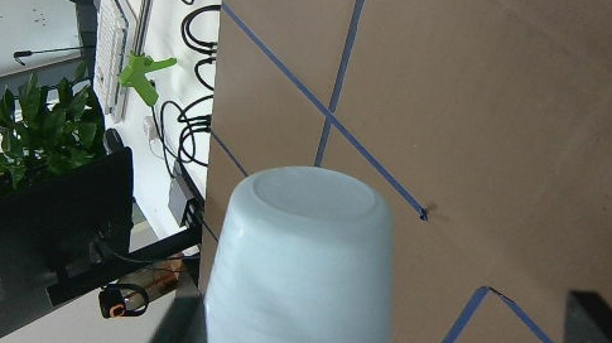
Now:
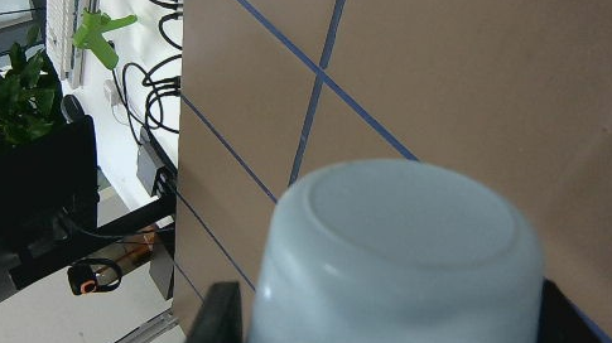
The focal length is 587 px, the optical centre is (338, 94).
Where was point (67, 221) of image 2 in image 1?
[102, 245]
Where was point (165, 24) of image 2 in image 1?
[201, 67]
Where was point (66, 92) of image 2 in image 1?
[108, 126]
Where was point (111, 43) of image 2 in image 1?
[152, 82]
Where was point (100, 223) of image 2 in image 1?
[132, 249]
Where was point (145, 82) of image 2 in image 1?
[180, 119]
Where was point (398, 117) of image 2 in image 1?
[392, 157]
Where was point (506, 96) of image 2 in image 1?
[477, 140]
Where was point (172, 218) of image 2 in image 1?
[198, 248]
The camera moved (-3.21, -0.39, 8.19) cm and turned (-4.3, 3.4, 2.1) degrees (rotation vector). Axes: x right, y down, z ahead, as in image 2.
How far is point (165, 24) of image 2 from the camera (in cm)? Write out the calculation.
In image 1: (201, 67)
Lens distortion: small
Without the rotation = (201, 67) rotated by (4.3, -3.4, -2.1) degrees = (161, 28)
Shift in x = 161 - 165 = -4 px, too small to triangulate
Estimated depth ≈ 87.0 cm
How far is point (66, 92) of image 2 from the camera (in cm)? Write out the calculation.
In image 1: (108, 126)
Lens distortion: small
Without the rotation = (108, 126) rotated by (4.3, -3.4, -2.1) degrees = (68, 91)
Shift in x = 68 - 66 = 2 px, too small to triangulate
Estimated depth ≈ 156.2 cm
